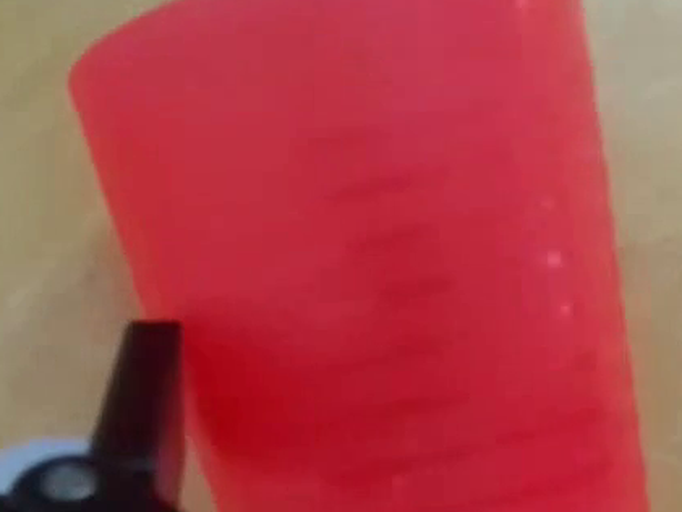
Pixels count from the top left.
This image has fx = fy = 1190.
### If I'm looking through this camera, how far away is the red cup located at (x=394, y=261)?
I'd estimate 149 millimeters.

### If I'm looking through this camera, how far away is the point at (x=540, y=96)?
I'd estimate 154 millimeters.

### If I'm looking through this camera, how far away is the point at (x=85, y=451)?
I'd estimate 122 millimeters.

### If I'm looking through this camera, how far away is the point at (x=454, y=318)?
I'd estimate 151 millimeters.

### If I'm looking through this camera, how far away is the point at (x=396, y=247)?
I'd estimate 148 millimeters.

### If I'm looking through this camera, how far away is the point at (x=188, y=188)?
I'd estimate 152 millimeters.

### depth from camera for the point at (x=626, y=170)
Around 208 millimeters.

